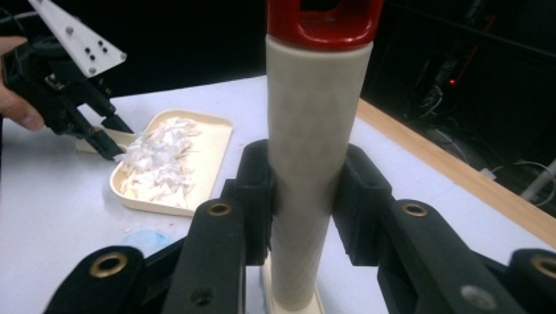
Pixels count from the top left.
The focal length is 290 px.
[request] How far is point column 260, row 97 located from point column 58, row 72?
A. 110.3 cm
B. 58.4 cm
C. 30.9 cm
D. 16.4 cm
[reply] C
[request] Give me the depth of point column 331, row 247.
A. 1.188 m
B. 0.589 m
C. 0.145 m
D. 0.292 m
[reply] D
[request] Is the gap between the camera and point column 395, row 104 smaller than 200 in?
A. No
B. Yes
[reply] B
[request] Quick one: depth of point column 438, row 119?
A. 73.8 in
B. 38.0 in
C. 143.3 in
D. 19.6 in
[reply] A
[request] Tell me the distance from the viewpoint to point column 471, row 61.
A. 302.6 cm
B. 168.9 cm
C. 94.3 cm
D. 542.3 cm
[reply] B
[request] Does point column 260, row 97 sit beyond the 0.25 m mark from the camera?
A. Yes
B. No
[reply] A
